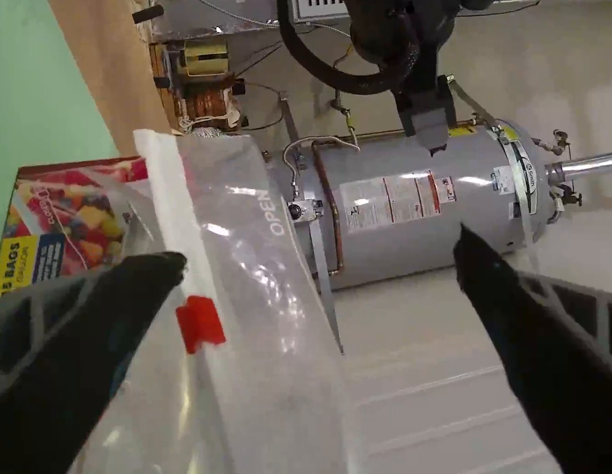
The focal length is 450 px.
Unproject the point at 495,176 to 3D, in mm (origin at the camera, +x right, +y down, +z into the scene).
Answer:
(785, -231, 1801)

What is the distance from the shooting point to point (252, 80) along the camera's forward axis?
2.035 meters

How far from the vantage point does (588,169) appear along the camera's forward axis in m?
2.041

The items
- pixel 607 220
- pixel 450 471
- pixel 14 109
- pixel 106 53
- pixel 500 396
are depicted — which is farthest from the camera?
pixel 607 220

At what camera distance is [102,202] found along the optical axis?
7.29 inches

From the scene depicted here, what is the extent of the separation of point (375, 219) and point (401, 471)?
33.85 inches

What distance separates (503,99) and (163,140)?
2515 mm

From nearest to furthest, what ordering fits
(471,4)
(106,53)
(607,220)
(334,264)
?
(471,4), (106,53), (334,264), (607,220)

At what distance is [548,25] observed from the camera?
218.2 cm

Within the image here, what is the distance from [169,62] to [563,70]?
7.022 feet

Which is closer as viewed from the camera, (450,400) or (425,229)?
(450,400)

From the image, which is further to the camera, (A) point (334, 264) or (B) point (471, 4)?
(A) point (334, 264)

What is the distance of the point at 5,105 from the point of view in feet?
0.590

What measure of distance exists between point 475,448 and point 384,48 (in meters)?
1.320

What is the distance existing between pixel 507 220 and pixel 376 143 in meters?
0.639

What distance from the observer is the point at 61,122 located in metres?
0.238

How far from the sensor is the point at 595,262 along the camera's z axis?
1.999m

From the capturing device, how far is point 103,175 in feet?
0.597

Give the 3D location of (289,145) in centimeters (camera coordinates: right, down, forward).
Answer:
(-7.1, -36.2, 180.6)

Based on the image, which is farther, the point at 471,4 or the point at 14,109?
the point at 471,4

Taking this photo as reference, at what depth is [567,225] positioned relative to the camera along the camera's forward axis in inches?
92.81

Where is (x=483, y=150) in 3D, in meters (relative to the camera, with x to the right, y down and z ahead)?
(0.753, -0.348, 1.828)

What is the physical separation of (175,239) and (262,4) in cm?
148.9
